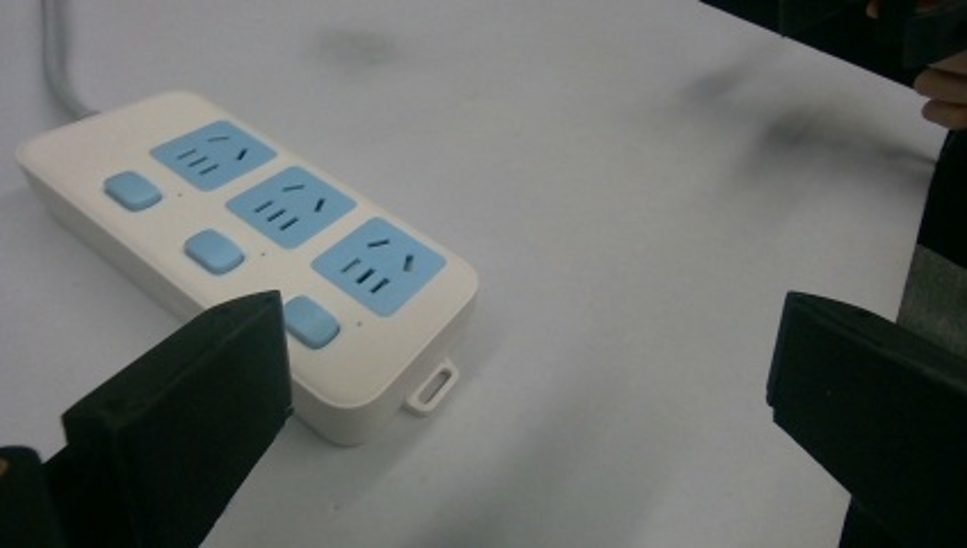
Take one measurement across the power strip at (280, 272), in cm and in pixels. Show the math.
Physical size ≈ 17.7 cm
Endpoints: (62, 127), (453, 388)
Size in pixels = sqrt((453 - 62)^2 + (388 - 127)^2) = 470 px
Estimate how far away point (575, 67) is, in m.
0.36
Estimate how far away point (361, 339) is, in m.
0.15
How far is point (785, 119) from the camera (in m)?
0.37
